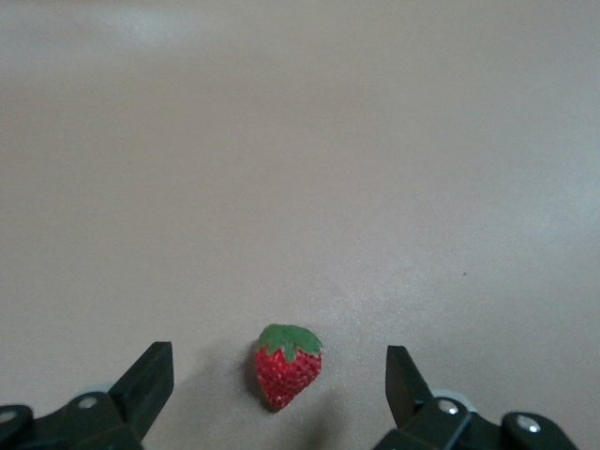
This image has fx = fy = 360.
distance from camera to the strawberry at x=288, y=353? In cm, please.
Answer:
About 15.6 cm.
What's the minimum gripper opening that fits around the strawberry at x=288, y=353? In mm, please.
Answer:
About 31 mm.
